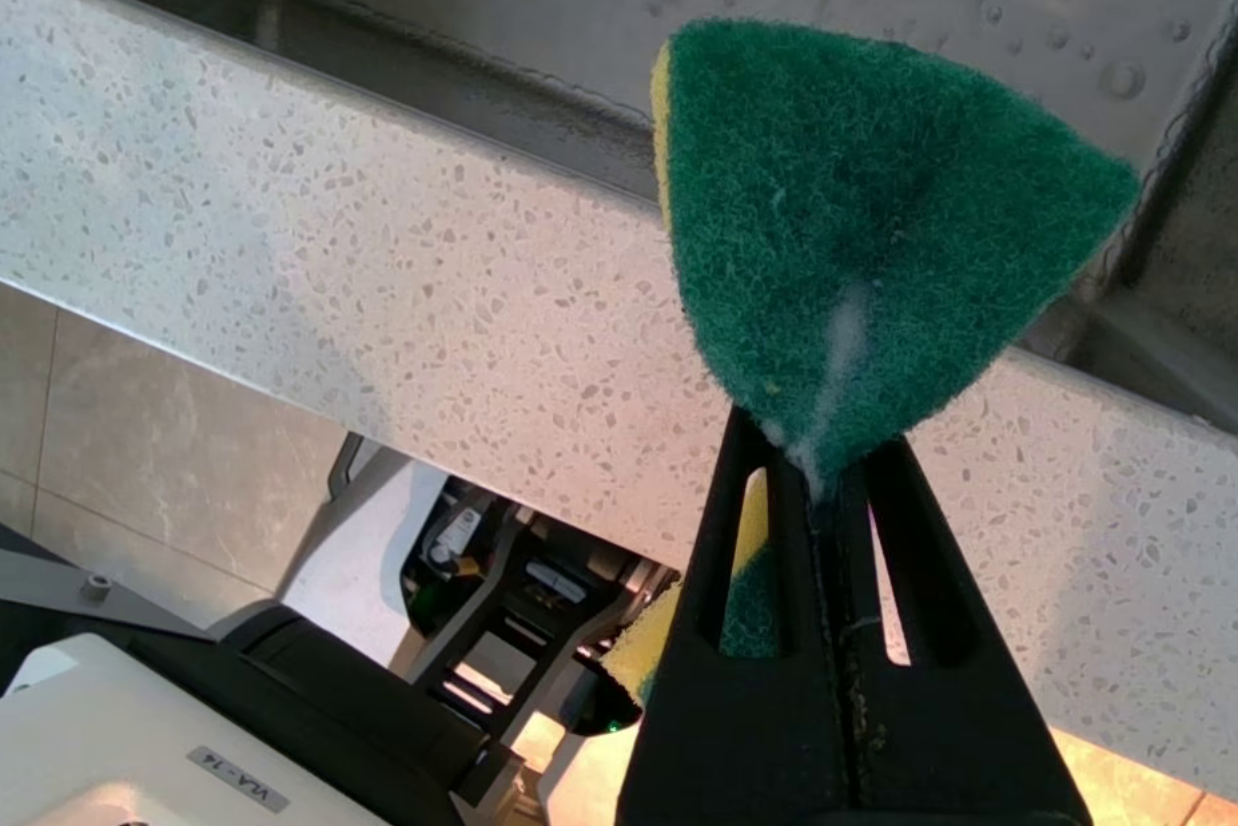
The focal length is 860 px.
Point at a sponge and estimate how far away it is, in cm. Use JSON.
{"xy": [859, 222], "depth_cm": 9.9}
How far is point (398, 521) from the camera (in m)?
1.022
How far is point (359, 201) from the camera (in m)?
0.261
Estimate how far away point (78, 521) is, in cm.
143.4
